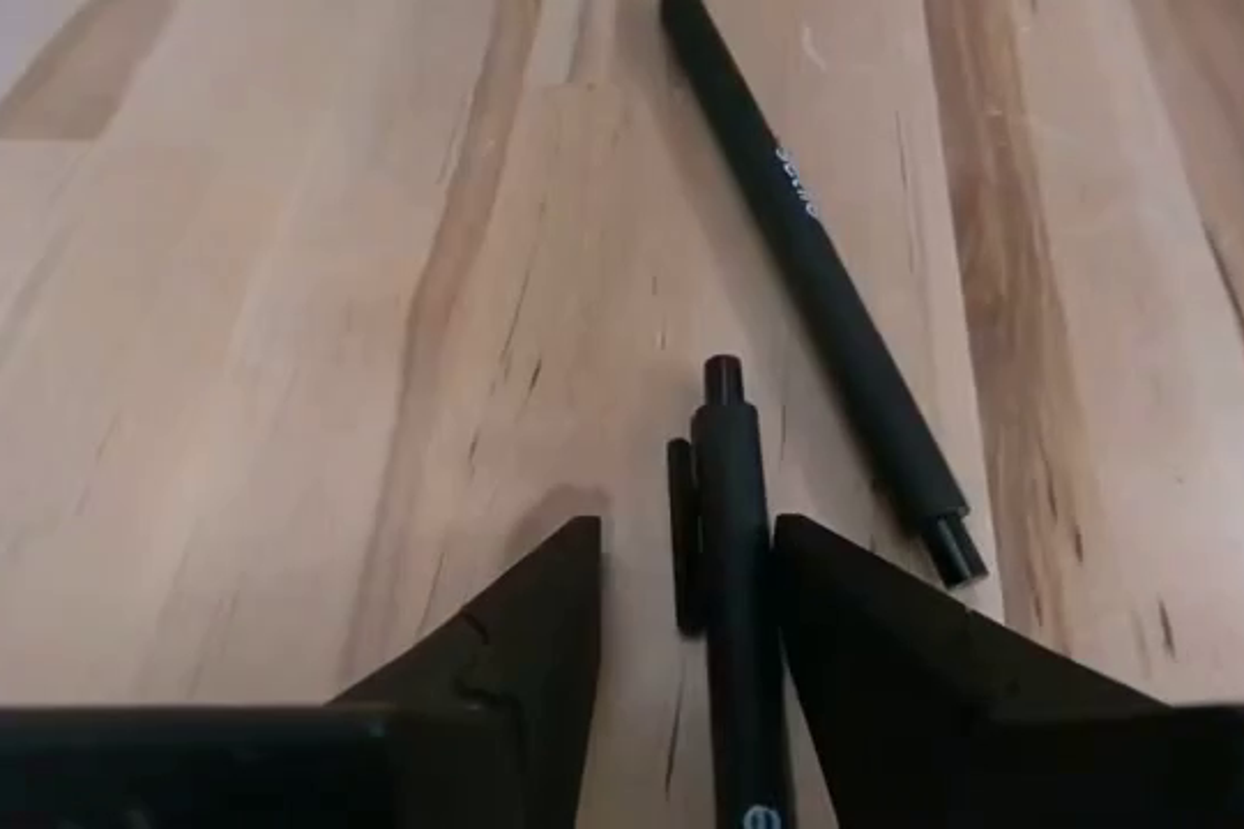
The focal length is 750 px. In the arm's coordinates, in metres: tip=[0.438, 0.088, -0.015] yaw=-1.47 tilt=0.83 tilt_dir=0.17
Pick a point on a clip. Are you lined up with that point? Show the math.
Clip: pixel (687, 542)
Going straight down, the gripper lands at: (698, 544)
Error right in the picture ≈ -0.001 m
Error up in the picture ≈ -0.003 m
Picture right, in the arm's axes = (cos(yaw), sin(yaw)) = (cos(-1.47), sin(-1.47)) = (0.101, -0.995)
Picture up, in the arm's axes = (-sin(yaw), cos(yaw)) = (0.995, 0.101)
Move = error right × picture right + error up × picture up = -0.001 × (0.101, -0.995) + (-0.003) × (0.995, 0.101) = (-0.003, 0.001) m
Goal = tip + move = (0.438, 0.088) + (-0.003, 0.001) = (0.435, 0.089) m
Distance to move = √((-0.003)² + 0.001²) = 0.003 m
Lined up (within 0.02 m)? 0.003 < 0.02, so yes
